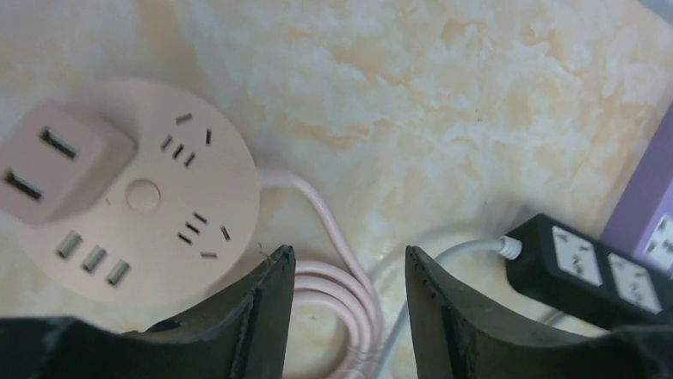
Q: If the camera image were mistakenly flipped horizontally, would the black power strip at column 570, row 271 appear to the left or right of the gripper?
A: left
Q: If the image is split into two equal columns numbered 0 and 1 from the right, which holds the purple power strip at column 658, row 213, column 1 or column 0?
A: column 0
